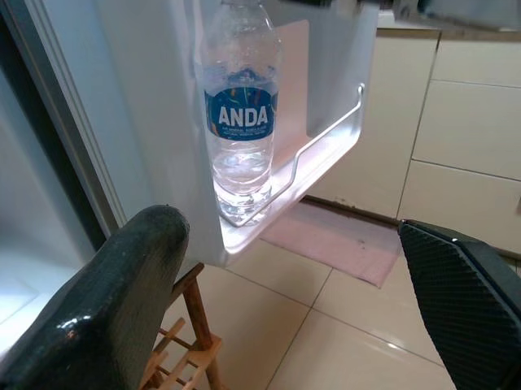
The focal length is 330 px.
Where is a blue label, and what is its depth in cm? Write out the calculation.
Pixel: (239, 113)
Edges: (241, 88), (241, 140)
Size in pixels = 140 − 88 = 52 px
Physical size ≈ 4.3 cm
Distance from the camera = focal length × physical size / size in pixels = 330 × 4.3 / 52 = 27.3 cm
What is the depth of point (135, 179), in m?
0.247
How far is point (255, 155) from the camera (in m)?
0.297
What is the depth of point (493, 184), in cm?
95.2
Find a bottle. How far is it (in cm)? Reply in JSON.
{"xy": [241, 50], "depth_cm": 24.3}
